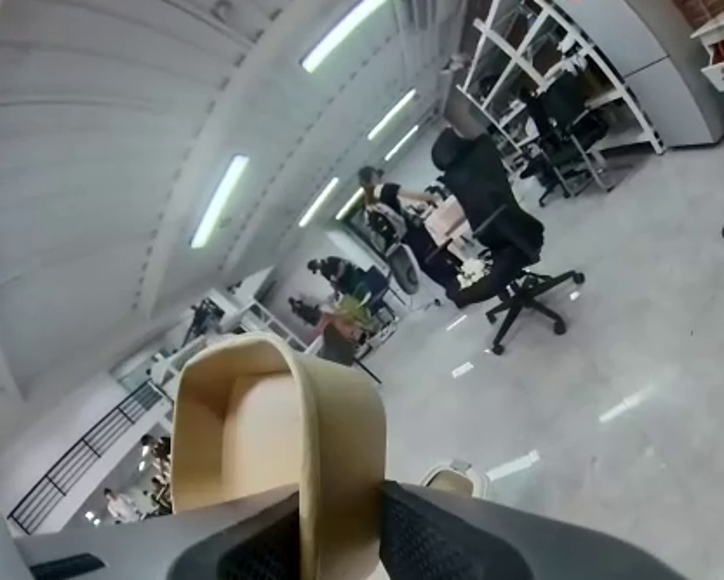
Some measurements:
Input: How far is the spot at [333, 187] from where the picture was taken?
(A) 5.07 m
(B) 10.47 m
Output: A
Input: How far is the spot at [192, 345] from where the picture was taken?
(A) 2.61 m
(B) 1.19 m
(C) 5.72 m
(D) 0.55 m
Output: A
Input: How far is the spot at [154, 152] from where the picture was taken?
(A) 1.78 m
(B) 1.02 m
Output: A
Input: How far is the spot at [326, 145] from where the picture was taken?
(A) 2.11 m
(B) 4.25 m
Output: B
Input: How far is the spot at [258, 305] from where the picture was taken?
(A) 1.85 m
(B) 4.02 m
(C) 0.85 m
(D) 0.39 m
Output: B
Input: How far is the spot at [420, 131] from where the picture was taken?
(A) 1.11 m
(B) 4.84 m
(C) 0.53 m
(D) 2.31 m
Output: B
Input: How far away from the viewer does the spot at [550, 140] sit?
(A) 2.22 m
(B) 1.50 m
Output: A
